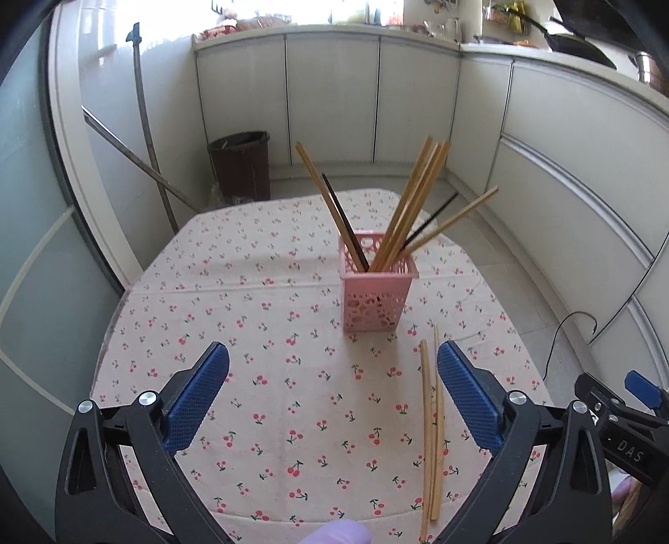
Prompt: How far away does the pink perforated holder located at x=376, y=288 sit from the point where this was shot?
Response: 25.5cm.

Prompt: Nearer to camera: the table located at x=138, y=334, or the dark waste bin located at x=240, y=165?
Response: The table.

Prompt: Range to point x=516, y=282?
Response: 73.2cm.

